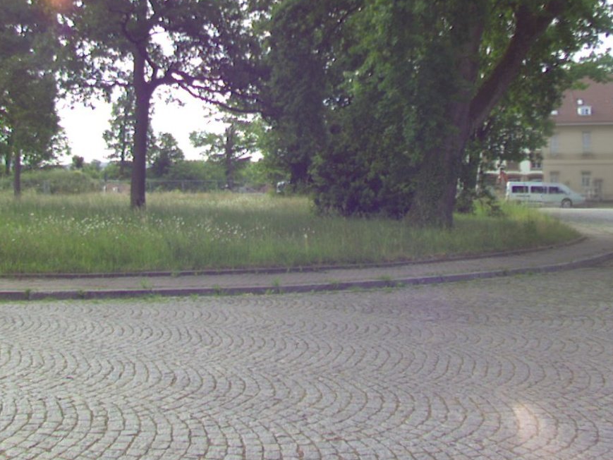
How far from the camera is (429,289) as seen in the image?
11.3m

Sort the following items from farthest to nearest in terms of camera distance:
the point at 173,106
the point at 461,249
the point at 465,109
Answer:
the point at 173,106 > the point at 465,109 > the point at 461,249

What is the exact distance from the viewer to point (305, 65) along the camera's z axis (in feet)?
61.4

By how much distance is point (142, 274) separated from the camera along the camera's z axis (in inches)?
446

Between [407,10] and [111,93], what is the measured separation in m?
19.4

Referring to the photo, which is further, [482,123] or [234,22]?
[234,22]

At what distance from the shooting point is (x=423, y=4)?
39.0 ft

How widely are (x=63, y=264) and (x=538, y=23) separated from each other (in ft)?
51.3

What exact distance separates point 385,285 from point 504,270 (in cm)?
298

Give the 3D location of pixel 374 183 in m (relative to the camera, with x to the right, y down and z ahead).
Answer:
(2.65, -1.82, 28.57)

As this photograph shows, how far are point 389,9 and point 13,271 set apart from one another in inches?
304

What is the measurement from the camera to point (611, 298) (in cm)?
1033

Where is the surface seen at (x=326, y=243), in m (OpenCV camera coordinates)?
(0.38, 0.26, 14.73)

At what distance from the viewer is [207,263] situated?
12.1 metres

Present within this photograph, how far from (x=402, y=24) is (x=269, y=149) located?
38.5 meters

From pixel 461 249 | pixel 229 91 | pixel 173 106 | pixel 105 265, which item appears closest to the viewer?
pixel 105 265

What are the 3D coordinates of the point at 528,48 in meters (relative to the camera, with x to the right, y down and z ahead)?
(6.38, -5.13, 20.91)

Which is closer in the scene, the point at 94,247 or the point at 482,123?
the point at 94,247

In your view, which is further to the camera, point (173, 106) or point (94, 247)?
point (173, 106)

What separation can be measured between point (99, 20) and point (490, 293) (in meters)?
18.0

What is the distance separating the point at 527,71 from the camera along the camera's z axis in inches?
952

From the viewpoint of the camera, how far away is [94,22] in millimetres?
22336

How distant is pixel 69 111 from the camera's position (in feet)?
98.1
